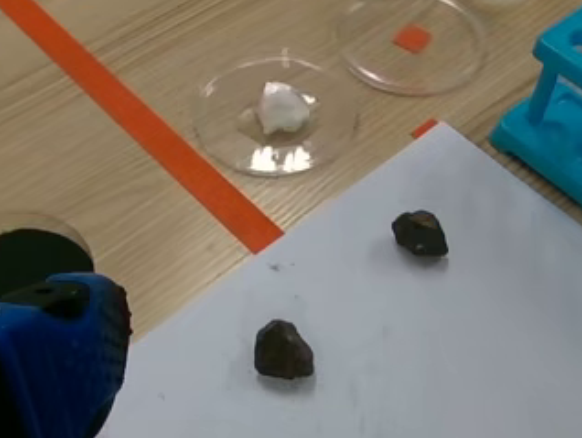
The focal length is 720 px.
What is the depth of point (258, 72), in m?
0.425
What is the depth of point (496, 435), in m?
0.318
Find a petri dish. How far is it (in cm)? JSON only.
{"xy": [403, 41], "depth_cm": 44.5}
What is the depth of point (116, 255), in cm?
35.7
